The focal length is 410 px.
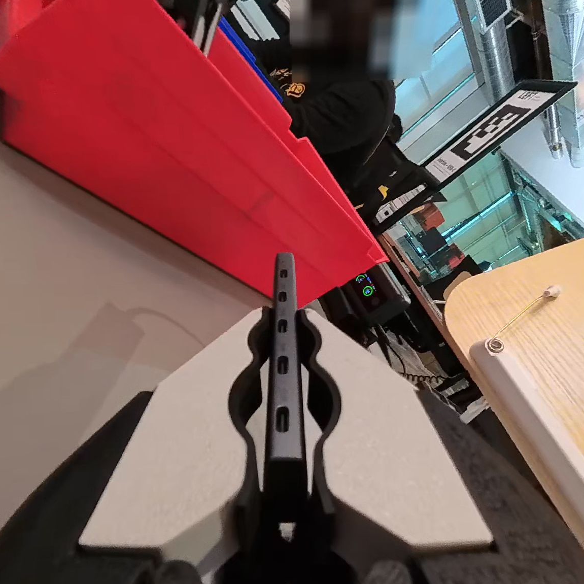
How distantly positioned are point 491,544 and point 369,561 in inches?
0.76

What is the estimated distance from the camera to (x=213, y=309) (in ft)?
0.94

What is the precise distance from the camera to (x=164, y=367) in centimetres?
20.4

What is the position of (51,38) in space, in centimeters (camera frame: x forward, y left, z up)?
(19.3, 10.3, 10.5)

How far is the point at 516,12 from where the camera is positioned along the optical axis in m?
5.17

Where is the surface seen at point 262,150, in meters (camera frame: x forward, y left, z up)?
(0.262, 0.019, 0.081)

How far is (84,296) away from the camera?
0.19 meters

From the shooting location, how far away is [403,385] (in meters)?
0.09

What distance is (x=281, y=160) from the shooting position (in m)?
0.27

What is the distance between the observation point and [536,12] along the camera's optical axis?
4.80 m

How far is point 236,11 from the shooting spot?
4.15 metres

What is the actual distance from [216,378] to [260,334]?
0.03 meters

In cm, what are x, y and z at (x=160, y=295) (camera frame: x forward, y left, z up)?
(24.4, 7.9, -0.4)

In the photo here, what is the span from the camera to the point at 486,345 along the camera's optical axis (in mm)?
302
